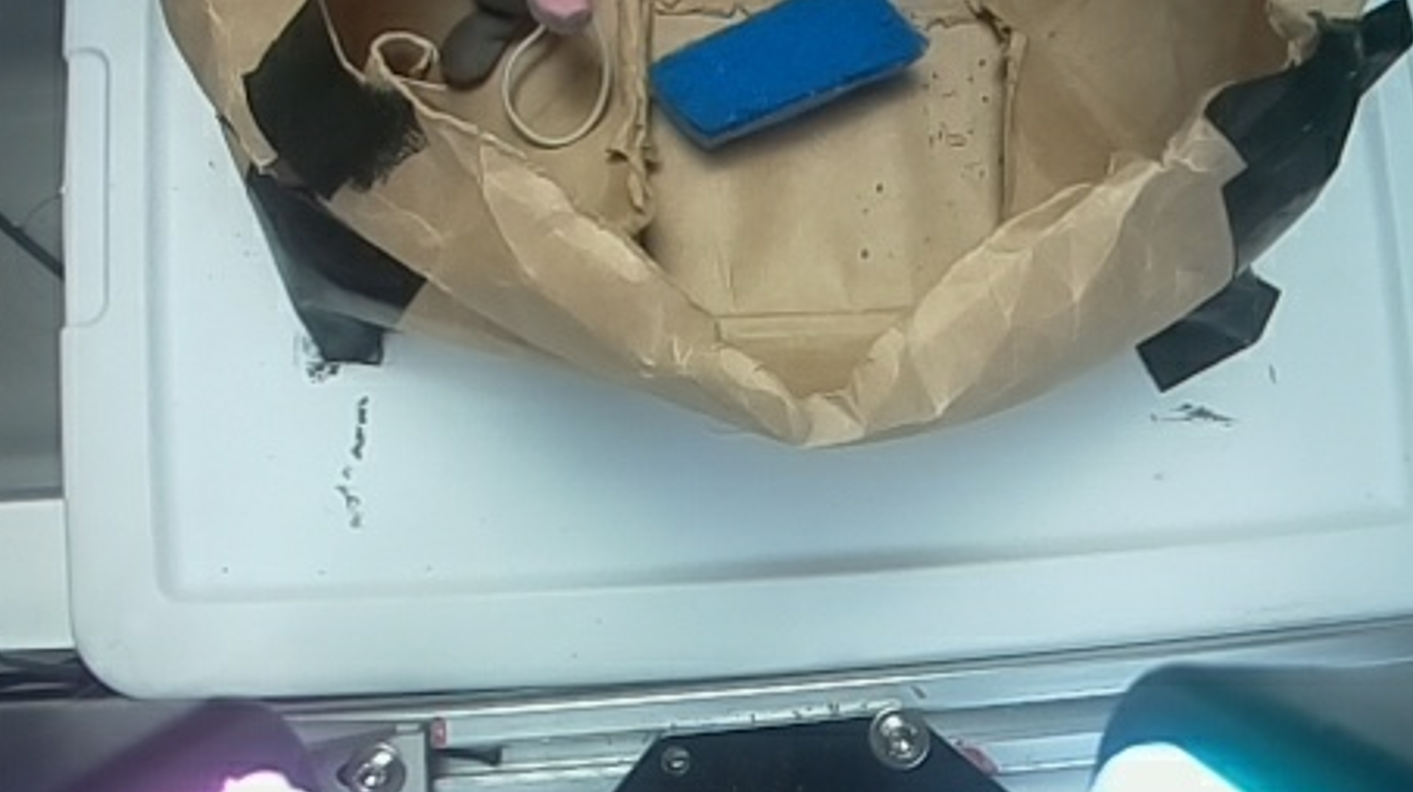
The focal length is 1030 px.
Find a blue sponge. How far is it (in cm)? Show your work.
Pixel: (828, 42)
Opposite edges: (668, 109), (898, 13)
Size in pixels = sqrt((898 - 668)^2 + (109 - 13)^2) = 249 px
Physical size ≈ 6.9 cm
Depth = focal length * physical size / size in pixels = 1030 * 6.9 / 249 = 28.5 cm
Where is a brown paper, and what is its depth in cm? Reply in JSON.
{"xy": [896, 263], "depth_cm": 29.2}
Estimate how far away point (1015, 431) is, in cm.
28.8
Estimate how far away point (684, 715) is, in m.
0.285
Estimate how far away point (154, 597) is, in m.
0.288
